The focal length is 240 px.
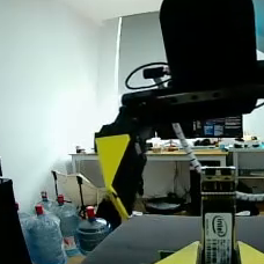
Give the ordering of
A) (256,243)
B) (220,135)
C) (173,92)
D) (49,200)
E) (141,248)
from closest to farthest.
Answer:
(173,92)
(256,243)
(141,248)
(49,200)
(220,135)

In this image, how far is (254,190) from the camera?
245.2 cm

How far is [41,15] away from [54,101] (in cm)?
93.8

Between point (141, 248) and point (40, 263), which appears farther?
point (40, 263)

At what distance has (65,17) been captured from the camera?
2645 mm

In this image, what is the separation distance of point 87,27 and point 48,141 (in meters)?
1.61

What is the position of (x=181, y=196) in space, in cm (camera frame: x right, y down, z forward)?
(59.2, 79.7, 290.7)

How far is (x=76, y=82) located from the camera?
2.97 meters

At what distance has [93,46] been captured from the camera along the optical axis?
3.26 metres

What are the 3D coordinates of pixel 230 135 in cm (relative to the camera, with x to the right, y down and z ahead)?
(110.7, 2.7, 261.3)

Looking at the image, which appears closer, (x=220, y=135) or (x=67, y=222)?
(x=67, y=222)

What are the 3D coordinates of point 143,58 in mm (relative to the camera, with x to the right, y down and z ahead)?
(105, -985, 3211)

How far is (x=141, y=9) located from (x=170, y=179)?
90.36 inches

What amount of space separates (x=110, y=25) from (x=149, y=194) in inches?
97.33

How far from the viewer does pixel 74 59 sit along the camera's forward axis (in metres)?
2.91

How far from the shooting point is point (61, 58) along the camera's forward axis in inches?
104.59

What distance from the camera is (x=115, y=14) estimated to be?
3174mm

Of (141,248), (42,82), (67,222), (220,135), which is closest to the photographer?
(141,248)

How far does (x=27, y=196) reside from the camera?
6.882 feet

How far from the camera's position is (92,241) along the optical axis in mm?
1507

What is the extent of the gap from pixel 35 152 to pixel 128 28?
2.10m

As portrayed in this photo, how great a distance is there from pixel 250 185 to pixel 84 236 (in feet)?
6.32
